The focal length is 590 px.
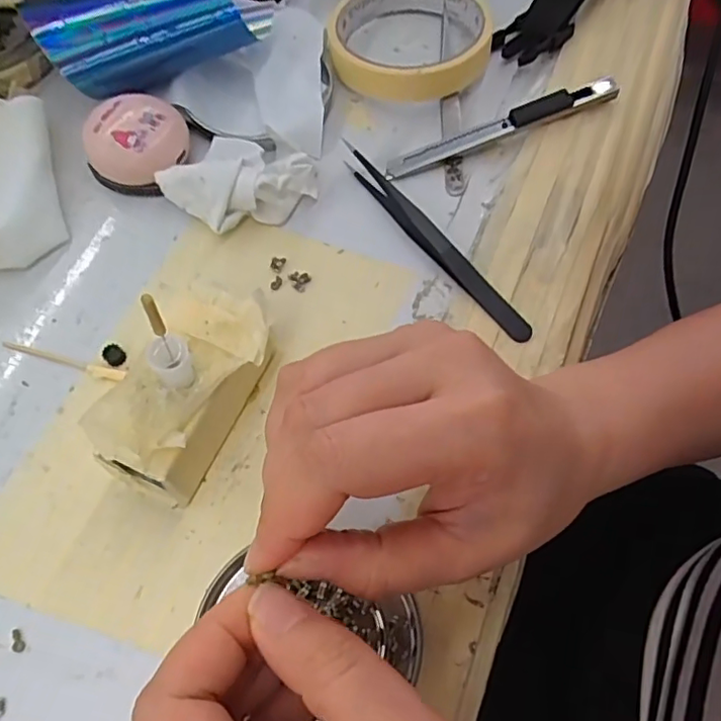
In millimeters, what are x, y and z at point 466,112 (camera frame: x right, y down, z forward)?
(59, -132, 339)

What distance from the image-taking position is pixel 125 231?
299mm

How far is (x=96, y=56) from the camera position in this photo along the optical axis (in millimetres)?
316

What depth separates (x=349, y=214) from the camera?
30.5 cm

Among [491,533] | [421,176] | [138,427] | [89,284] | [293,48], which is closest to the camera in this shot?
[491,533]

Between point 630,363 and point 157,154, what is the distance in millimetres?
239

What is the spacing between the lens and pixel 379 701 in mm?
125

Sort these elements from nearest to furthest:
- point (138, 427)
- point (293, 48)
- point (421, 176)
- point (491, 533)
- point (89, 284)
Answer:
point (491, 533), point (138, 427), point (89, 284), point (421, 176), point (293, 48)

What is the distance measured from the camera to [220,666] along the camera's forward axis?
136mm

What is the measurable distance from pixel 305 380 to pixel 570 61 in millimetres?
287

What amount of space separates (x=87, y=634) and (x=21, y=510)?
0.190ft

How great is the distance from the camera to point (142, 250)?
11.55 inches

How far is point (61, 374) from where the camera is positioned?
0.853ft

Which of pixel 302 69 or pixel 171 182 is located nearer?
pixel 171 182

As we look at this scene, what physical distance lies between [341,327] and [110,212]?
0.13m

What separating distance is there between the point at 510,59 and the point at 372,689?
0.34 metres

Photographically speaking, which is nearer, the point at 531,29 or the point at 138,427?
the point at 138,427

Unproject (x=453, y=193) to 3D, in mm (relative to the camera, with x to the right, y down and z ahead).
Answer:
(48, -82, 309)

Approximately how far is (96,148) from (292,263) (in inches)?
4.27

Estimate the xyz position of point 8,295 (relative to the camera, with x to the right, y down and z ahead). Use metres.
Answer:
(-0.161, -0.027, 0.281)

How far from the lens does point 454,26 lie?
369mm

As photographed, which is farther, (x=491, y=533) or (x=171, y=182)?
(x=171, y=182)

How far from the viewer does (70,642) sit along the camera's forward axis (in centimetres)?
20.7
